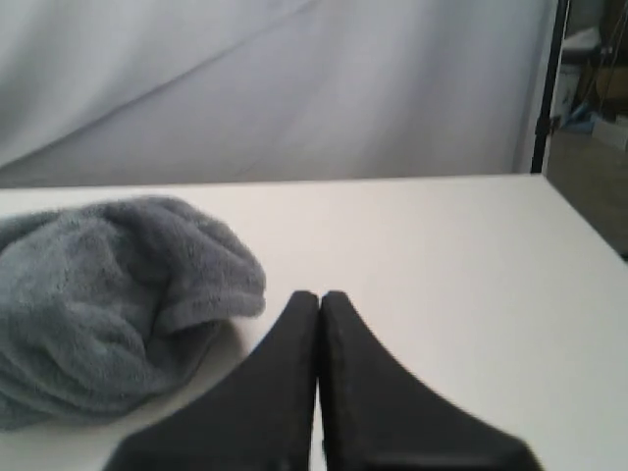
Please tell me the depth of the towel at (109, 295) as seen from the camera. I need it in millimeters. A rough figure will do. Format: JSON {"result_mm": 337}
Is it the spot at pixel (589, 44) or the spot at pixel (113, 287) that's farther from the camera? Format: JSON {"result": "spot at pixel (589, 44)"}
The spot at pixel (113, 287) from the towel at (109, 295), distance (millimeters)? A rough figure will do. Format: JSON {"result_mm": 6}
Can you tell how far the spot at pixel (512, 182) is from the camera (millimeters)? A rough figure will do. Format: JSON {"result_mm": 708}
